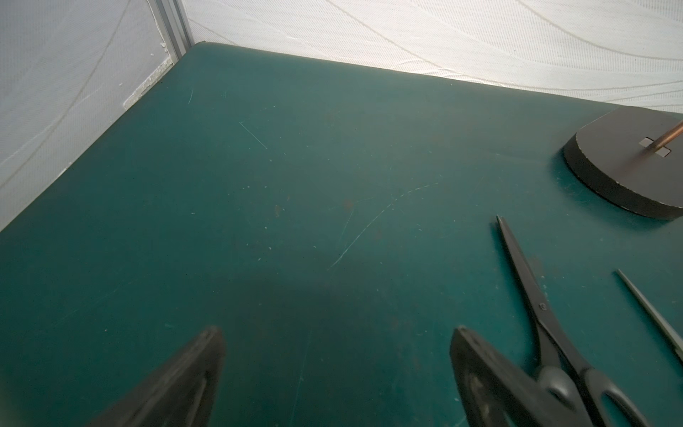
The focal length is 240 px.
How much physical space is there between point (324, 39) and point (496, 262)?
358 millimetres

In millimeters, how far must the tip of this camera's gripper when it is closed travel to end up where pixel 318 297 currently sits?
73

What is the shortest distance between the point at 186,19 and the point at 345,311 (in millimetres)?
447

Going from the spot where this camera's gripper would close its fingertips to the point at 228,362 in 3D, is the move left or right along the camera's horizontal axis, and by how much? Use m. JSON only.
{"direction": "left", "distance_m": 0.065}

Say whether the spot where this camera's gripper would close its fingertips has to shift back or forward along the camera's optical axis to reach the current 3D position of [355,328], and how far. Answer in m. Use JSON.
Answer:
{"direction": "forward", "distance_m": 0.061}

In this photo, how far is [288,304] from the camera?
0.16 m

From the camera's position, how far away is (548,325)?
0.16 m

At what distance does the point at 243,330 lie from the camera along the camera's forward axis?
150mm

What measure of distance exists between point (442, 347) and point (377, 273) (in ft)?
0.20

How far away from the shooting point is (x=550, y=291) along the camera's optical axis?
0.600ft

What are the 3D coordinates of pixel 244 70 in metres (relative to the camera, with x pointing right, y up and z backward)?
(-0.131, 0.179, -0.336)

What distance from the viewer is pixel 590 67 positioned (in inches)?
14.08

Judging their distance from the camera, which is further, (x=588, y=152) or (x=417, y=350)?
(x=588, y=152)

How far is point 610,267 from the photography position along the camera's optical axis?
0.20 meters

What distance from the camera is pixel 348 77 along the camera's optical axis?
1.142ft

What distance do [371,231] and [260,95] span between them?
0.22 metres

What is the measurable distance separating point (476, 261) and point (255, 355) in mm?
173

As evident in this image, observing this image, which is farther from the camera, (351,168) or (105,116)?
(105,116)

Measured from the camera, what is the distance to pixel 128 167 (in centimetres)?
21.9

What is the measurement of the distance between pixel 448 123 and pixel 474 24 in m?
0.15

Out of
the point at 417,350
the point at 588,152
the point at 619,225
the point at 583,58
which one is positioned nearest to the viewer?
the point at 417,350

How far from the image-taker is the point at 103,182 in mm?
207

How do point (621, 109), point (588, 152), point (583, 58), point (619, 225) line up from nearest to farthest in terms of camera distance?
1. point (619, 225)
2. point (588, 152)
3. point (621, 109)
4. point (583, 58)

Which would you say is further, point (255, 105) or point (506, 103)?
point (506, 103)

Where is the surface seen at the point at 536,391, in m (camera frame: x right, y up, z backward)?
(0.052, -0.046, -0.063)

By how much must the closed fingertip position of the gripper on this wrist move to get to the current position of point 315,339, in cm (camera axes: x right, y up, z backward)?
(-1.4, -2.8, -5.6)

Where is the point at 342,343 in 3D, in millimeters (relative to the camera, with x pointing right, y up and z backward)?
(3, -81, -151)
